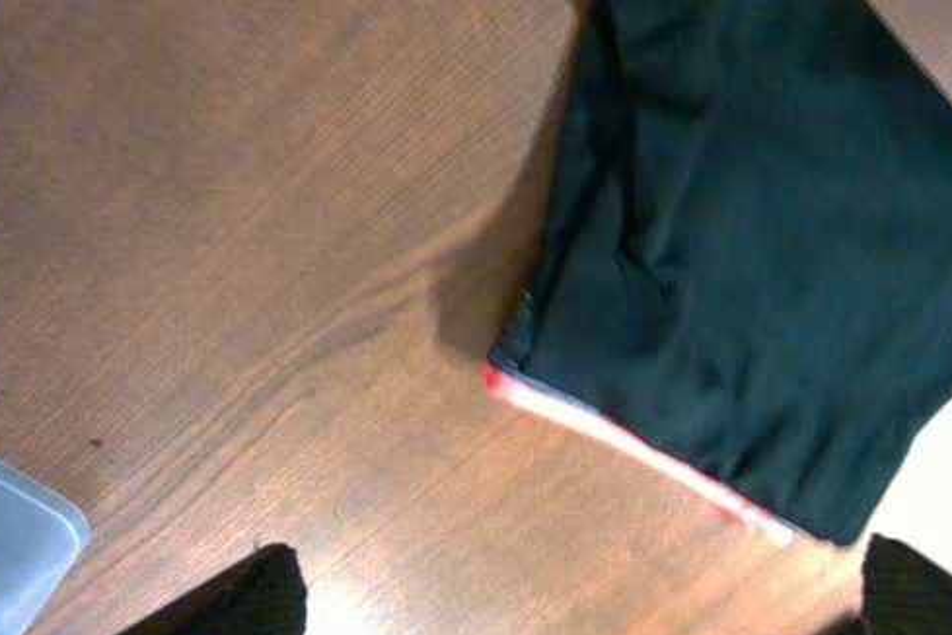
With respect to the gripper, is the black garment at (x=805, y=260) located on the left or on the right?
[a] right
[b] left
[a]
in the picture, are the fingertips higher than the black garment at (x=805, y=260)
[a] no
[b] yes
[a]
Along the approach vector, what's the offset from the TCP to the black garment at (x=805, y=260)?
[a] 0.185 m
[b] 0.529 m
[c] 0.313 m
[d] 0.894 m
[a]
